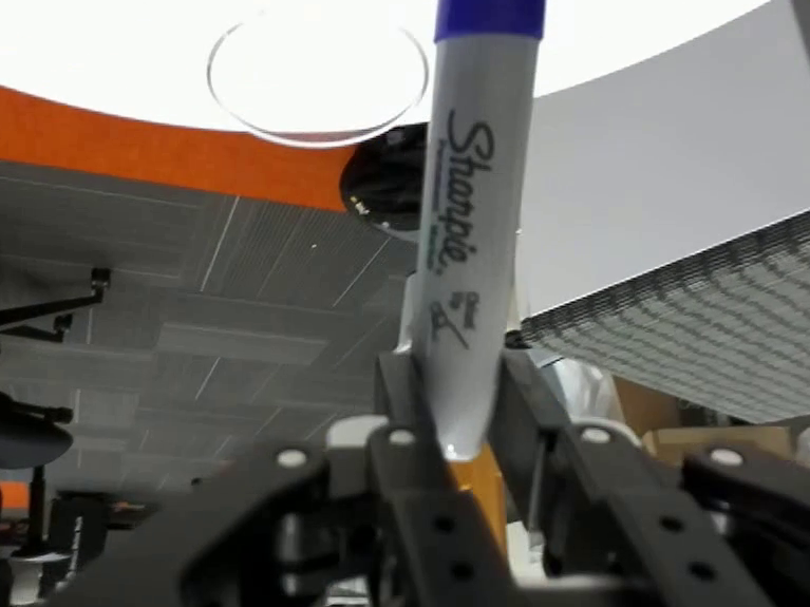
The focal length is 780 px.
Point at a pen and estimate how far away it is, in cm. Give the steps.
Pixel: (478, 201)
Endpoints: (422, 191), (521, 200)
Span in pixels = √((521 - 422)² + (200 - 191)²) = 99 px
Actual span ≈ 1.9 cm
Distance from the camera = focal length · actual span / span in pixels = 780 · 1.9 / 99 = 15.0 cm
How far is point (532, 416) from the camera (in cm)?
14.0
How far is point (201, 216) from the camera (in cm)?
209.2
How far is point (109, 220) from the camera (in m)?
2.106
